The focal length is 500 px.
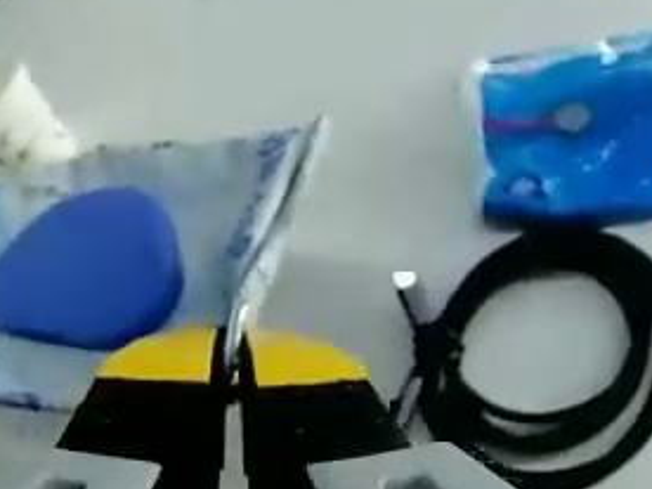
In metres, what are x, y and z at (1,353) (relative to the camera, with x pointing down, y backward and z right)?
(0.051, -0.166, -0.123)

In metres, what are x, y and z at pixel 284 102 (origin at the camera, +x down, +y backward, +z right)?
(-0.084, -0.288, -0.024)

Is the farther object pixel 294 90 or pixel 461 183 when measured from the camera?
pixel 294 90

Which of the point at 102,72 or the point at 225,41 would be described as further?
the point at 102,72

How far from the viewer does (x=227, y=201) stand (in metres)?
0.169

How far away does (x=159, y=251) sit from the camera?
0.544ft

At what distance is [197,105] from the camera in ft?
1.019

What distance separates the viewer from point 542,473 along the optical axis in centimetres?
15.7

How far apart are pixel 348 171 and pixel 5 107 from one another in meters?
0.214

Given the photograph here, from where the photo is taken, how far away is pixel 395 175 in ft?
0.797

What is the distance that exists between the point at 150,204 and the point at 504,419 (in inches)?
6.12

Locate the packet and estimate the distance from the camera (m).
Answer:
[608,128], 0.199 m

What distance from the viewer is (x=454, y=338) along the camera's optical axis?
18.2 cm

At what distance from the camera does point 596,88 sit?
19.1 cm

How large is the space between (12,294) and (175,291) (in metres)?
0.085

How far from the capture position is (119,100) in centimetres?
34.1

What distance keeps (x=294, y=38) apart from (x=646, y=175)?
237mm

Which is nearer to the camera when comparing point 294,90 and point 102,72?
point 294,90
